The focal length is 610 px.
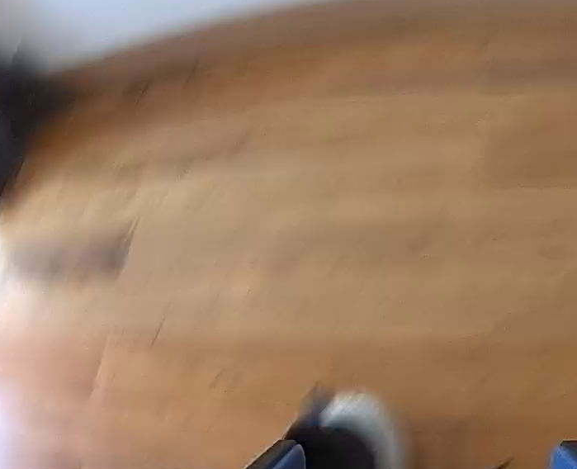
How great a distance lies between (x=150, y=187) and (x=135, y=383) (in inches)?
9.73

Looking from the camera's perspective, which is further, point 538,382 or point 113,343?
point 113,343

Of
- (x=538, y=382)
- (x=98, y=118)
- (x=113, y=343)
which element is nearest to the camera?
(x=538, y=382)

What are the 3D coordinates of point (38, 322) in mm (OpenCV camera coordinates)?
(-312, 95, 706)

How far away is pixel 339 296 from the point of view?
545 millimetres

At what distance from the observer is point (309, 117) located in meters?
0.683

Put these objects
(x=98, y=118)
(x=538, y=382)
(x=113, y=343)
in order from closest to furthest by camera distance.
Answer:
(x=538, y=382) → (x=113, y=343) → (x=98, y=118)

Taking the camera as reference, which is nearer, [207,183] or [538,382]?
[538,382]

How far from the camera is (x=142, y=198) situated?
73.2 centimetres

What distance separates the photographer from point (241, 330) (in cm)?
57.0

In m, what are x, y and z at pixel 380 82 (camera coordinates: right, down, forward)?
(0.096, -0.171, 0.669)

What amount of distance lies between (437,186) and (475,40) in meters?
0.207

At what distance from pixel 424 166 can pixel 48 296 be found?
47.1cm

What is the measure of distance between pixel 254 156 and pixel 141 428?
12.34 inches

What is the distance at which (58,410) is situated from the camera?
62.1 centimetres

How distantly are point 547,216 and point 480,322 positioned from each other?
0.378ft

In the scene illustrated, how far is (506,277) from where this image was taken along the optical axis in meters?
0.487

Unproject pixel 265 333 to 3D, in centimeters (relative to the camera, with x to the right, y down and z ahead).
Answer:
(-2.2, 8.9, 55.8)

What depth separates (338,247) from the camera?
573mm

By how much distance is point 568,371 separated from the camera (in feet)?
1.396

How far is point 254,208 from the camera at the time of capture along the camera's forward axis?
643mm

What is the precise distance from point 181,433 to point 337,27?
513 millimetres

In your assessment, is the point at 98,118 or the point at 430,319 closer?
the point at 430,319
